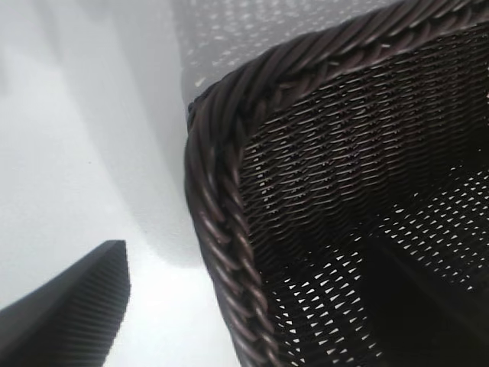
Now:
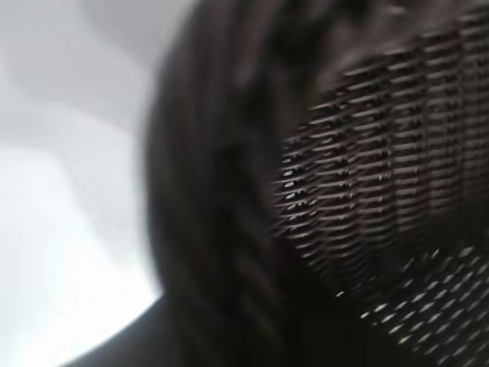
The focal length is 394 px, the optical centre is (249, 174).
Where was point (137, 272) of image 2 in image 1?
[139, 251]
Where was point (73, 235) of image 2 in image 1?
[91, 224]
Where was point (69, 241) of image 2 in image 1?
[88, 228]
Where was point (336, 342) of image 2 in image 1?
on the gripper
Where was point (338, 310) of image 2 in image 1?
on the gripper
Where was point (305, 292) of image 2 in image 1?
on the gripper
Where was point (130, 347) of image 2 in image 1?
on the gripper
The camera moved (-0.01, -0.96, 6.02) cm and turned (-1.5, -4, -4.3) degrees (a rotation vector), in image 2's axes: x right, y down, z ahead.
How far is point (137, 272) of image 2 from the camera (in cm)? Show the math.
Same point in image 1: (139, 251)
Lens distortion: small
With the camera's turn undone = (139, 251) rotated by (1.5, 4, 4.3) degrees = (164, 232)
Parallax in y = 232 − 272 = -40 px
Pixels from centre = 232 − 174 = 58 px
Depth = (focal length × move down − pixels from centre × move ahead) ÷ parallax = (394 × (-0.96) − 58 × 6.02) ÷ (-40) = (-378.24 − 349.16) ÷ (-40) = -727.4 ÷ (-40) = 18.2 cm
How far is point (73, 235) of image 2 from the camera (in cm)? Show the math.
Same point in image 1: (91, 224)
Lens distortion: small
With the camera's turn undone = (91, 224) rotated by (1.5, 4, 4.3) degrees = (120, 202)
Parallax in x = 120 − 73 = 47 px
Pixels from centre = 120 − 249 = -129 px
Depth = (focal length × move right − pixels from centre × move ahead) ÷ parallax = (394 × (-0.01) − (-129) × 6.02) ÷ 47 = (-3.94 − (-776.58)) ÷ 47 = 772.64 ÷ 47 = 16.4 cm
